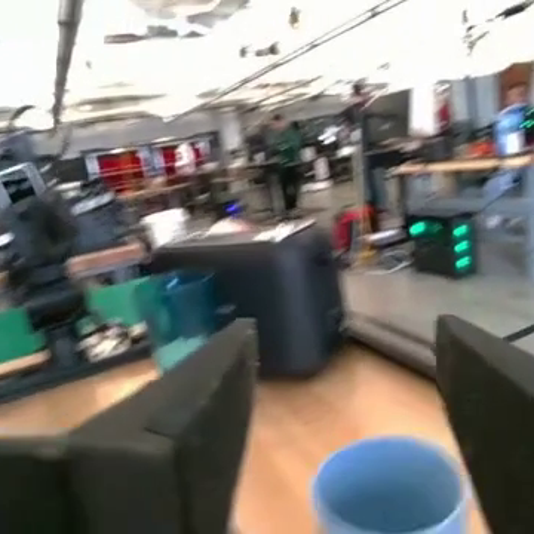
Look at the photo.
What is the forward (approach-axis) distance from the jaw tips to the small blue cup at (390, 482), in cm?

12.3 cm

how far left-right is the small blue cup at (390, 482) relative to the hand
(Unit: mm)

46 mm right

